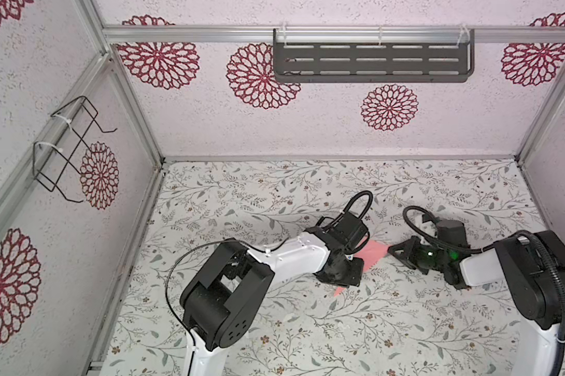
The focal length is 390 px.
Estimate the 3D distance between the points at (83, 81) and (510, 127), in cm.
117.7
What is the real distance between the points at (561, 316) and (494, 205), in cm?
59.5
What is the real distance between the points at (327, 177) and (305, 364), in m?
0.552
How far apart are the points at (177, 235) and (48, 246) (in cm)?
31.1
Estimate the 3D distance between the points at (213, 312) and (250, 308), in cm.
5.0
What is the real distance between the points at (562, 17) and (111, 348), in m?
1.314
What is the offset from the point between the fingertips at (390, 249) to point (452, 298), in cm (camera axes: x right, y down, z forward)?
14.0, 10.8, -8.0
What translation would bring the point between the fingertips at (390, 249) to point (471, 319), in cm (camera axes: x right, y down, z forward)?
17.2, 14.7, -11.6
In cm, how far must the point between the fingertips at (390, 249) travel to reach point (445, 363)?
30.0
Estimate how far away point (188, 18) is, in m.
0.931
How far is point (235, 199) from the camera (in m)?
1.139
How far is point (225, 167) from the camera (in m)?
1.217
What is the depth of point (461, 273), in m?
0.779
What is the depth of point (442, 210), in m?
1.117
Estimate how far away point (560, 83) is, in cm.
105.1
